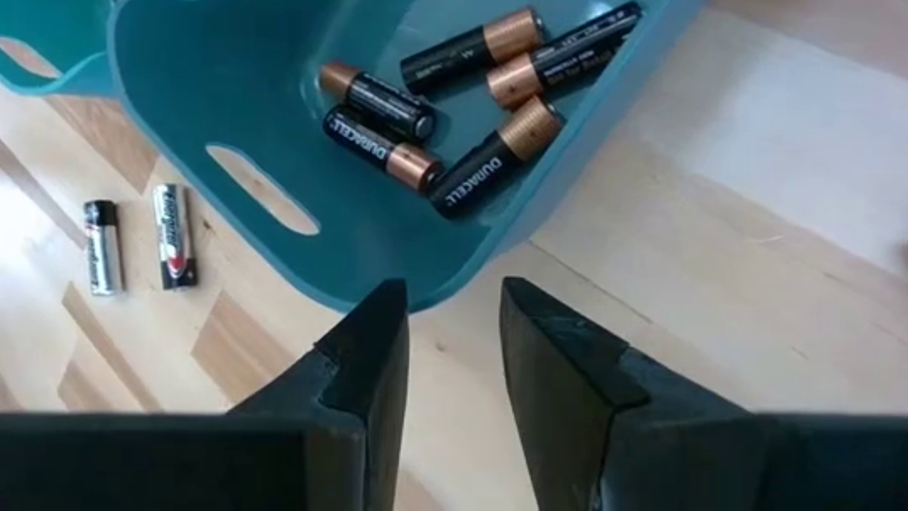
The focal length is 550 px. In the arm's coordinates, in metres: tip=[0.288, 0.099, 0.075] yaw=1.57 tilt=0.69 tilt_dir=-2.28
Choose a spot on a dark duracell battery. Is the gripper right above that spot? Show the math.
Dark duracell battery: pixel (577, 54)
Going straight down, the gripper lands at: (449, 305)
Gap right in the image ~ 0.010 m
Gap up in the image ~ 0.069 m
Image right, in the arm's axes = (cos(yaw), sin(yaw)) = (cos(1.57), sin(1.57)) = (0.001, 1.000)
Image up, in the arm's axes = (-sin(yaw), cos(yaw)) = (-1.000, 0.001)
Move = gap right * image right + gap up * image up = 0.010 * (0.001, 1.000) + 0.069 * (-1.000, 0.001) = (-0.069, 0.010) m
New position = tip + move = (0.288, 0.099) + (-0.069, 0.010) = (0.219, 0.109) m
Distance to move = sqrt((-0.069)**2 + 0.010**2) = 0.070 m
Lined up (within 0.02 m)? 0.070 >= 0.02, so no
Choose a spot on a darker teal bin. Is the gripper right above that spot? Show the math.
Darker teal bin: pixel (218, 54)
Going straight down, the gripper lands at: (449, 305)
Gap right in the image ~ -0.106 m
Gap up in the image ~ 0.080 m
Image right, in the arm's axes = (cos(yaw), sin(yaw)) = (cos(1.57), sin(1.57)) = (0.001, 1.000)
Image up, in the arm's axes = (-sin(yaw), cos(yaw)) = (-1.000, 0.001)
Move = gap right * image right + gap up * image up = -0.106 * (0.001, 1.000) + 0.080 * (-1.000, 0.001) = (-0.080, -0.106) m
New position = tip + move = (0.288, 0.099) + (-0.080, -0.106) = (0.208, -0.007) m
Distance to move = sqrt((-0.080)**2 + (-0.106)**2) = 0.133 m
Lined up (within 0.02 m)? 0.133 >= 0.02, so no
